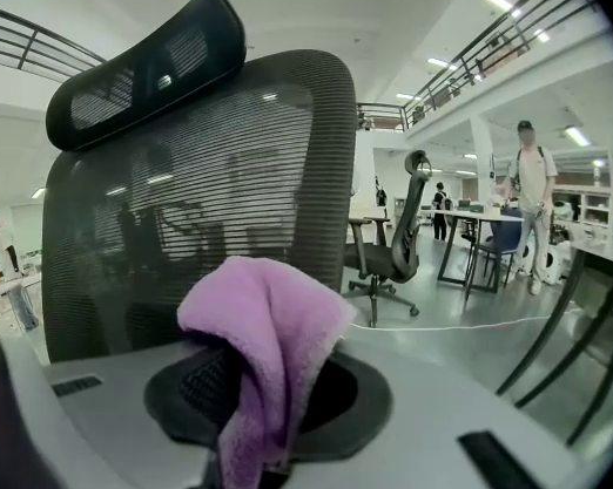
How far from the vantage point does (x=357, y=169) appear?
3041 millimetres

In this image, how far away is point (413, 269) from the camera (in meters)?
1.050

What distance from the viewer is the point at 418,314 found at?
3.871ft

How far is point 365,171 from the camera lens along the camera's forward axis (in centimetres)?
308.2

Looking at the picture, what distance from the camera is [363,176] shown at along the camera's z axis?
3.082 meters

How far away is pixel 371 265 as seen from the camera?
1.116 metres

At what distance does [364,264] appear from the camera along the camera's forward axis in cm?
113.1

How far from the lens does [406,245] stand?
41.54 inches
